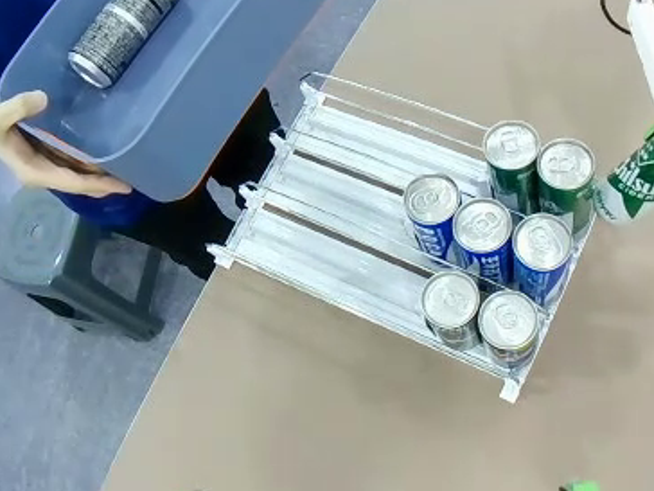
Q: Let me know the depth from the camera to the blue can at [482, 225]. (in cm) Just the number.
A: 55.3
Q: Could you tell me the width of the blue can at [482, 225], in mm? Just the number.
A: 45
